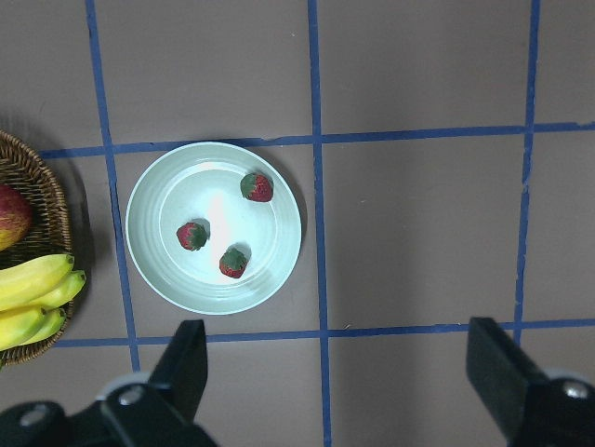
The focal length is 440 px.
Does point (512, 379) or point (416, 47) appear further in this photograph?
point (416, 47)

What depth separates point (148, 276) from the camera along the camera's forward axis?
0.50 metres

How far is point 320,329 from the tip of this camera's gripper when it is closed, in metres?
0.39

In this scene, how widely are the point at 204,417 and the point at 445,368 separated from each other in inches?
12.32

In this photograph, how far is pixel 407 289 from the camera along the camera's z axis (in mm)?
524

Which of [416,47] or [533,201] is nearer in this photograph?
[416,47]

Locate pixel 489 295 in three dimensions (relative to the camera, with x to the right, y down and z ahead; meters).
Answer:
(0.223, 0.088, 0.525)

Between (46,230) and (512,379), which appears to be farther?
(46,230)

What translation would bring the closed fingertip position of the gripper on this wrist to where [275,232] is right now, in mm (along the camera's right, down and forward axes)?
(-45, -27, 345)

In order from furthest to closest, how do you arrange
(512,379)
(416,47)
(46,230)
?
(46,230) > (416,47) > (512,379)

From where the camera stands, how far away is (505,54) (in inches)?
18.66

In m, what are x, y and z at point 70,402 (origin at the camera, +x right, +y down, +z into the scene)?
(-0.302, 0.231, 0.557)

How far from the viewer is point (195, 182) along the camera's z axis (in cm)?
49.5

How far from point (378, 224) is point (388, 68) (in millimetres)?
175

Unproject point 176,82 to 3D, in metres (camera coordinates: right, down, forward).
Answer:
(-0.143, -0.155, 0.482)

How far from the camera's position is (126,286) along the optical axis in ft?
1.73

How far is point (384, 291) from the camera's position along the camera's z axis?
1.723 feet

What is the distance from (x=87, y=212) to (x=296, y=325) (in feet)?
0.92

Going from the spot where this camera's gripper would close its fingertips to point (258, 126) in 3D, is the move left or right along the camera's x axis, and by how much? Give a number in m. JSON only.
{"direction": "left", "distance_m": 0.063}

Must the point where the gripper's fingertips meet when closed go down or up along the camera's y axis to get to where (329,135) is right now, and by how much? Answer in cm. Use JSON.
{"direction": "up", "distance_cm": 13.7}

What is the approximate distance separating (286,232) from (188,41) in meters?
0.23

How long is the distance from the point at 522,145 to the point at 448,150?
8.3cm

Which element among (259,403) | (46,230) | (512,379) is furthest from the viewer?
(259,403)

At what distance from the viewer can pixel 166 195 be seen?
0.50 m

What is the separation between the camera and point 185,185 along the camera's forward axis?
1.625ft

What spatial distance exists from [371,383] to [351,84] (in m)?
0.36

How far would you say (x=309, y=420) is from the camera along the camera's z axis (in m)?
0.56
